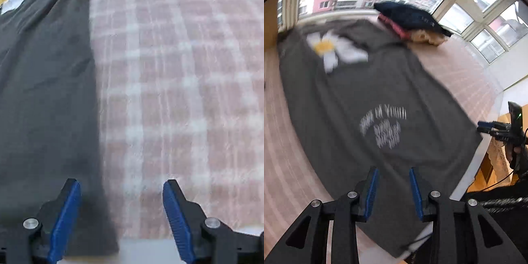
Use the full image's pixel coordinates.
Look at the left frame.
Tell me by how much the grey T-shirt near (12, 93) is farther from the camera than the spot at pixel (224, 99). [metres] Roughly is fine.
around 0.05 m
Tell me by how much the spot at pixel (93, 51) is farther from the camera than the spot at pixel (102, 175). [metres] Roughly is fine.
around 0.04 m
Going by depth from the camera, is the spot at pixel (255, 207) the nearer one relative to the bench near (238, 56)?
yes
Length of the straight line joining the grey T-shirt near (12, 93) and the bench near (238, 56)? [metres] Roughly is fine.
around 0.23 m
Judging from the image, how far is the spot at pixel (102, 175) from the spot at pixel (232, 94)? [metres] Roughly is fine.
around 0.12 m
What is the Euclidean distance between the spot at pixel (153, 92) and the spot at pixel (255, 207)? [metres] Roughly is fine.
around 0.11 m
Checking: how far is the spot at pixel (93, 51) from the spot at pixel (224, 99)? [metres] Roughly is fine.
around 0.13 m
